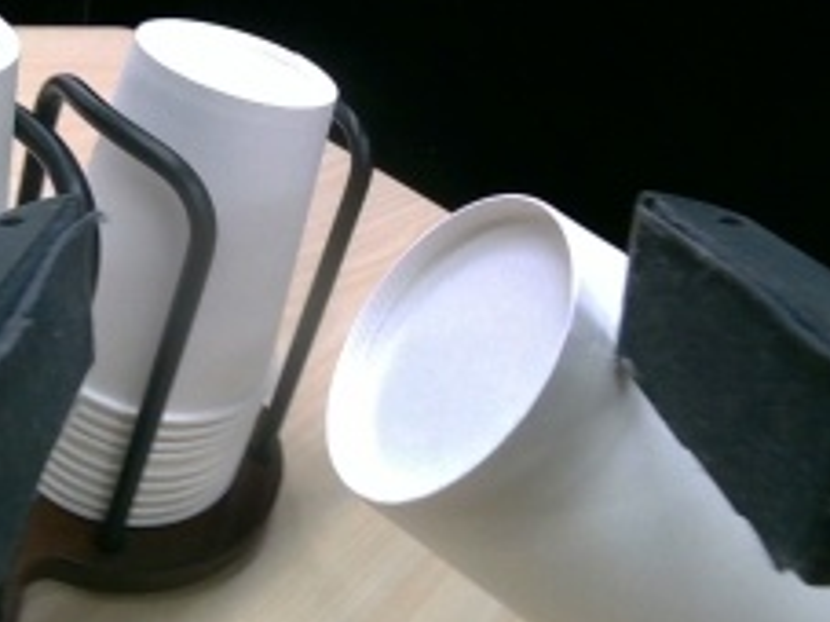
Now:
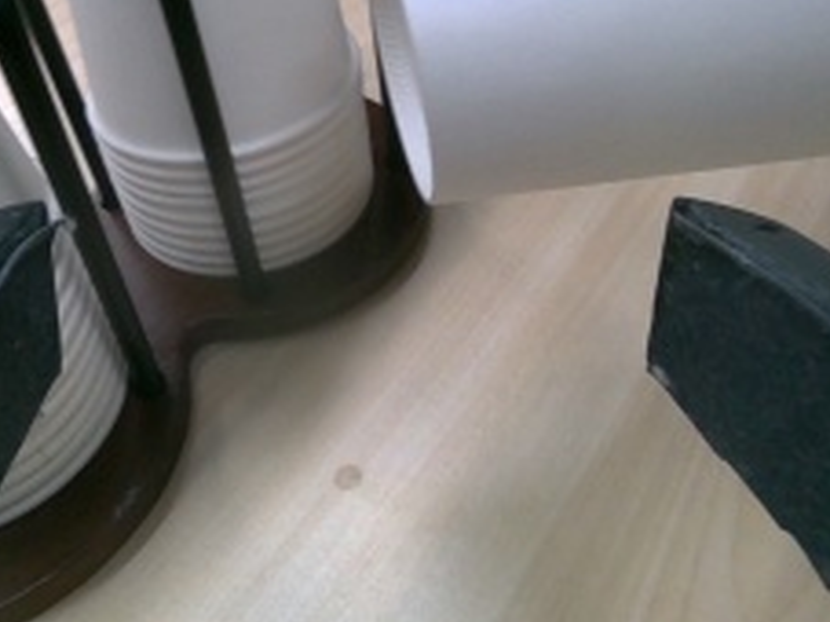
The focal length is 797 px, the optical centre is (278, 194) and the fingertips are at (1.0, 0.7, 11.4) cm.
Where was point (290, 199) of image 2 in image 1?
[177, 470]
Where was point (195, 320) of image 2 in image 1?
[44, 554]
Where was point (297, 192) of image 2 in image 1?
[184, 465]
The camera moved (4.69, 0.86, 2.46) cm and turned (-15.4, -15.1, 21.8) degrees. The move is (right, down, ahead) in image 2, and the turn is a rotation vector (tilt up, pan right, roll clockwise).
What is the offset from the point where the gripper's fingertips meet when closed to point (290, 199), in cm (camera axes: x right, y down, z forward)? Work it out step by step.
Same point in image 1: (177, 470)
Lens distortion: small
With the camera's turn undone = (177, 470) rotated by (15.4, 15.1, -21.8) degrees = (451, 229)
Disparity in x = 451 - 290 = 161 px
Pixels from centre = 451 - 278 = 173 px
Depth = (focal length * move right - pixels from centre * move ahead) / disparity = (797 * 4.69 - 173 * 2.46) / 161 = (3737.93 - 425.58) / 161 = 3312.35 / 161 = 20.6 cm
Right of the camera = (x - centre x) * depth / focal length = (290 - 278) * 20.6 / 797 = 0.3 cm
Down from the camera = (y - centre y) * depth / focal length = (199 - 194) * 20.6 / 797 = 0.1 cm
From the fingertips = (right, down, depth) - fingertips = (0.3, 0.1, 20.6) - (1.0, 0.7, 11.4) = (-0.7, -0.6, 9.2) cm
If I closed now, would that point be between the fingertips? no
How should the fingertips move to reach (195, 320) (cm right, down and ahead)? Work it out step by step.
Same point in image 1: (44, 554)
Lens distortion: small
With the camera's turn undone = (44, 554) rotated by (15.4, 15.1, -21.8) degrees = (362, 334)
Disparity in x = 362 - 195 = 167 px
Pixels from centre = 362 - 278 = 84 px
Depth = (focal length * move right - pixels from centre * move ahead) / disparity = (797 * 4.69 - 84 * 2.46) / 167 = (3737.93 - 206.64) / 167 = 3531.29 / 167 = 21.1 cm
Right of the camera = (x - centre x) * depth / focal length = (195 - 278) * 21.1 / 797 = -2.2 cm
Down from the camera = (y - centre y) * depth / focal length = (320 - 194) * 21.1 / 797 = 3.3 cm
From the fingertips = (right, down, depth) - fingertips = (-2.2, 3.3, 21.1) - (1.0, 0.7, 11.4) = (-3.2, 2.6, 9.7) cm
If I closed now, would that point be between the fingertips? no
